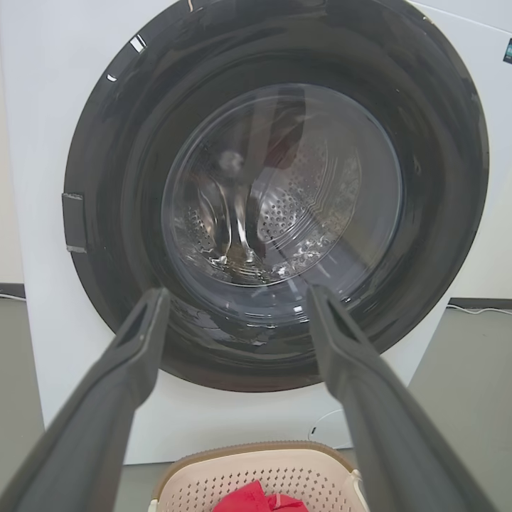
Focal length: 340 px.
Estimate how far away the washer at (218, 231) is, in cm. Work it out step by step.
True span: about 52.8 cm
Endpoints: (20, 231), (475, 231)
Span in the image = 475 - 20 = 455 px
Distance from the camera = focal length * true span / span in the image = 340 * 52.8 / 455 = 39.5 cm
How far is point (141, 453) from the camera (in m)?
0.53
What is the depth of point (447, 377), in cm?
78.8
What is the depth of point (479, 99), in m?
0.36
